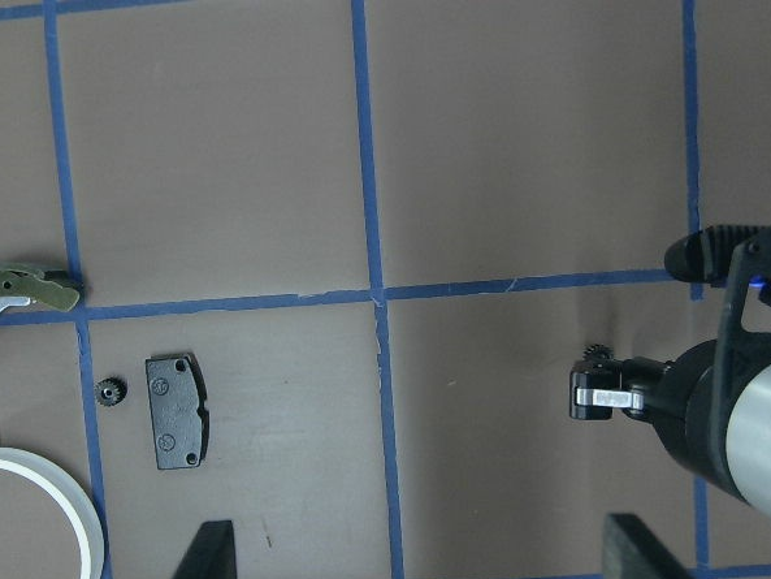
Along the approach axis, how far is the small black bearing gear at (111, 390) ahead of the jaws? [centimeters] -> Around 31.1 centimeters.
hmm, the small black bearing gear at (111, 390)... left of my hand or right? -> Left.
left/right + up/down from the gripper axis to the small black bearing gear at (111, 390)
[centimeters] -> Left 21.7 centimeters and down 3.8 centimeters.
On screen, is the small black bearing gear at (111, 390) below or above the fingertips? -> Above.
